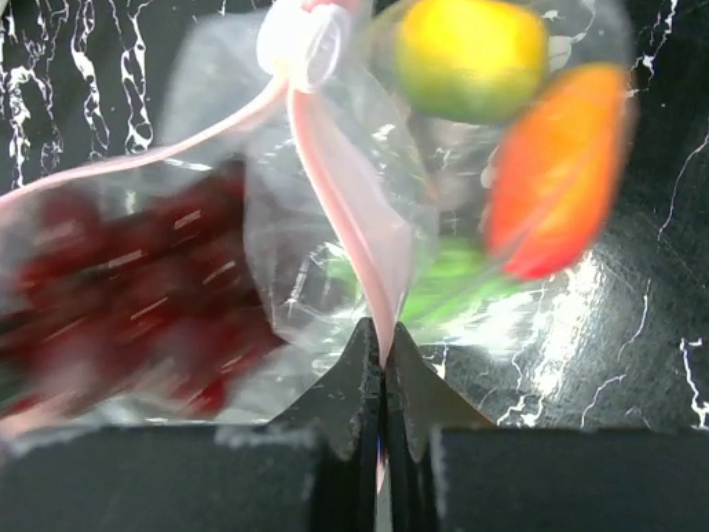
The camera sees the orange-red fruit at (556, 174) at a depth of 243 millimeters.
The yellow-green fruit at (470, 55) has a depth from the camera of 241 millimeters.
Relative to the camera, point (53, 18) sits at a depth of 446 millimeters.
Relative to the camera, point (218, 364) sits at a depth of 156 millimeters.
